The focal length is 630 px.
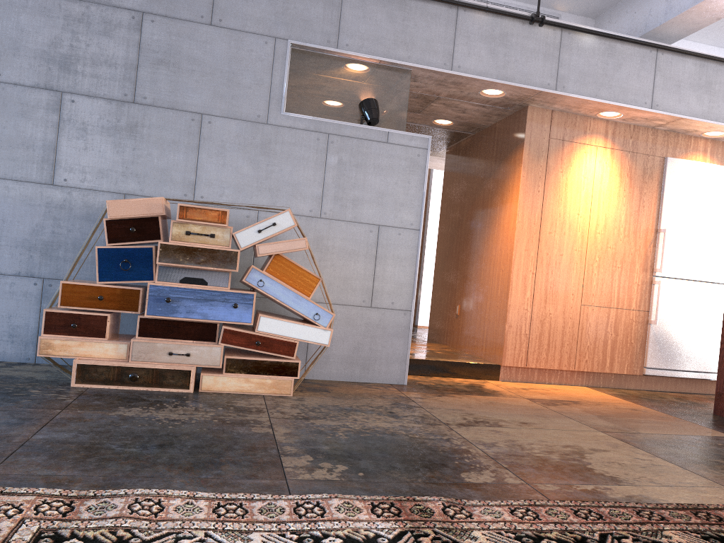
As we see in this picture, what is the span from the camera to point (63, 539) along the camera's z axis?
182 cm

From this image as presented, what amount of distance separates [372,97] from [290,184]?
41.7 inches

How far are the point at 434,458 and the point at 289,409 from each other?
1.18 meters

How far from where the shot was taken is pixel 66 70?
4.65 meters

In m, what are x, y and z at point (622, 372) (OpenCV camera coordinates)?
(2.41, 0.90, 6.46)

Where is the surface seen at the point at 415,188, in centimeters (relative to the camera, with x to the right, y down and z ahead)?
(23, -83, 534)

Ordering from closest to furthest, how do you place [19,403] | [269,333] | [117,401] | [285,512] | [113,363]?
[285,512]
[19,403]
[117,401]
[113,363]
[269,333]

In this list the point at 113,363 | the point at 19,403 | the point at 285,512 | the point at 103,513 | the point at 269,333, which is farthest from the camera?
the point at 269,333

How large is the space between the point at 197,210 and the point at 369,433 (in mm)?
1881

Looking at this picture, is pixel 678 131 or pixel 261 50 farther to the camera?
pixel 678 131

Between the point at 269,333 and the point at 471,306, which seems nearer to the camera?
the point at 269,333

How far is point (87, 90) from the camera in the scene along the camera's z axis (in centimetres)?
469

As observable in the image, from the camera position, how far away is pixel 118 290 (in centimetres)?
415

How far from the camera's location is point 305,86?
519 centimetres

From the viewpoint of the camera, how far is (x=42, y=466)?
247 cm

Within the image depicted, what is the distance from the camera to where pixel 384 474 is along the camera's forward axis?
279 cm

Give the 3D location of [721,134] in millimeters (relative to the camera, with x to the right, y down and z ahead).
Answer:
(3423, -1548, 6441)

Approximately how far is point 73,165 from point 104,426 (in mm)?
2420

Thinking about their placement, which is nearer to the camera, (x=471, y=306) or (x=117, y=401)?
(x=117, y=401)

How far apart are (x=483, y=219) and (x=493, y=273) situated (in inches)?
28.3

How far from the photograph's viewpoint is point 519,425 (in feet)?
13.6

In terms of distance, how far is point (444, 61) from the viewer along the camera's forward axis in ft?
17.6

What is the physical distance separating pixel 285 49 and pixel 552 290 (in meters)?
3.36
